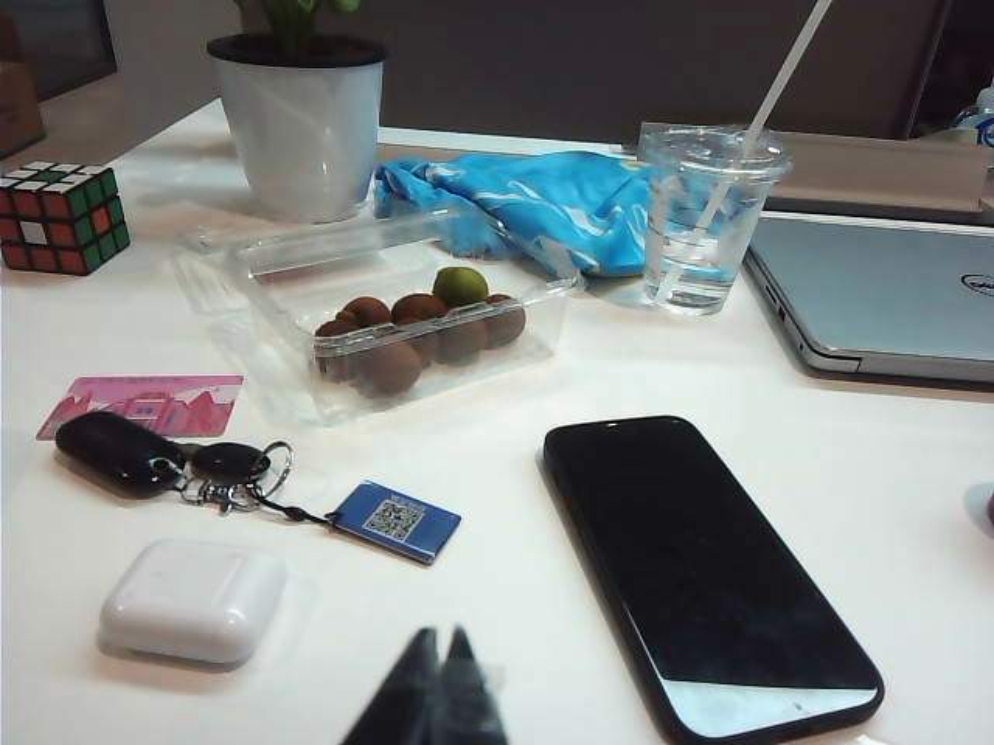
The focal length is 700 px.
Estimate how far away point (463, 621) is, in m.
0.27
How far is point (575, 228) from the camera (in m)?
0.53
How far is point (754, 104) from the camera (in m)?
0.75
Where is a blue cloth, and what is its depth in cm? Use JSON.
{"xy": [521, 193], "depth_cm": 56.0}
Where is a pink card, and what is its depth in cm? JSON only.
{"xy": [148, 404], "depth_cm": 36.5}
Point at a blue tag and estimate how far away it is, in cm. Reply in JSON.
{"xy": [396, 520], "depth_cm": 30.3}
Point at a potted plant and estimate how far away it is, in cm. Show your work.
Pixel: (303, 117)
Opposite edges: (224, 111), (379, 111)
Span in pixels = 379 - 224 = 155 px
Real span ≈ 11.5 cm
Distance = focal length · real span / span in pixels = 700 · 11.5 / 155 = 51.9 cm
